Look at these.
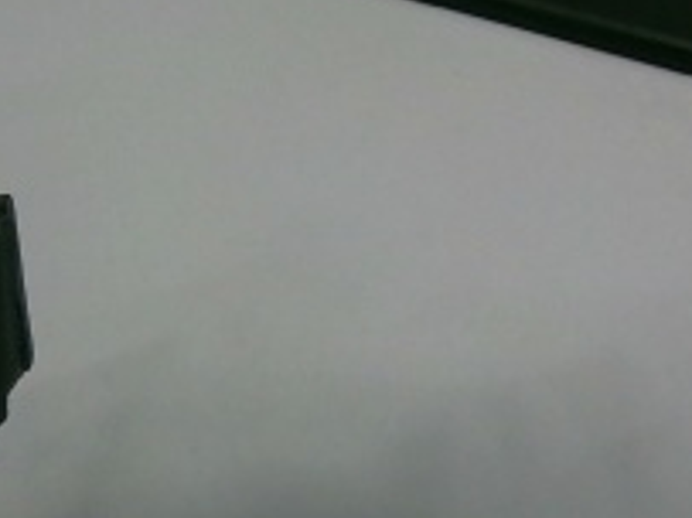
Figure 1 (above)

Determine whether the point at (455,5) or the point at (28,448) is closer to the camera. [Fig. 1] The point at (28,448).
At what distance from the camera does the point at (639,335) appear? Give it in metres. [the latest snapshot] 0.179 meters.
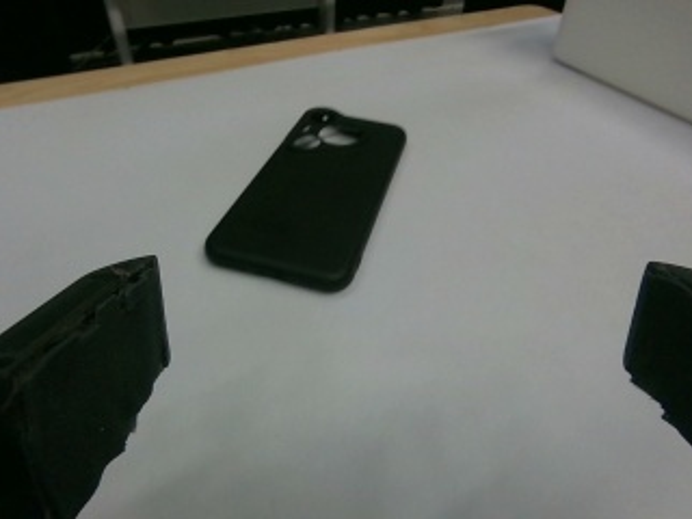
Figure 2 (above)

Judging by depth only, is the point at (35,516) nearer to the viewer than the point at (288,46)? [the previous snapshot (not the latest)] Yes.
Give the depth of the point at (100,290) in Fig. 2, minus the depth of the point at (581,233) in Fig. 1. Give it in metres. -0.122 meters.
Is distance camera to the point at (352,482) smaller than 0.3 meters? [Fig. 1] Yes.
